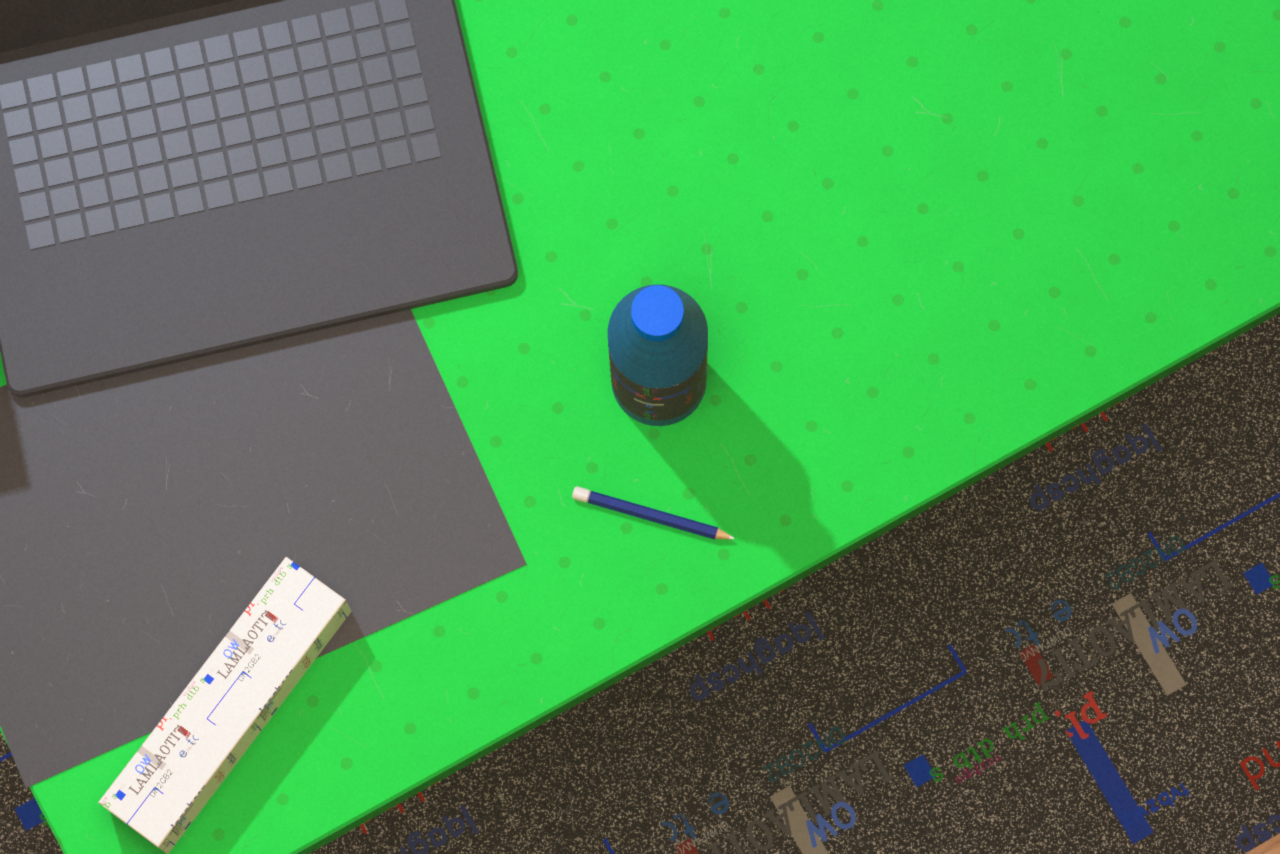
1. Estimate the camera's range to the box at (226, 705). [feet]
6.4 feet.
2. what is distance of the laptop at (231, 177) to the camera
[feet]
6.7 feet.
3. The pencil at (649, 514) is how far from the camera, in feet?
6.6 feet.
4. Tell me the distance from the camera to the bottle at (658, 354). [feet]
6.2 feet.
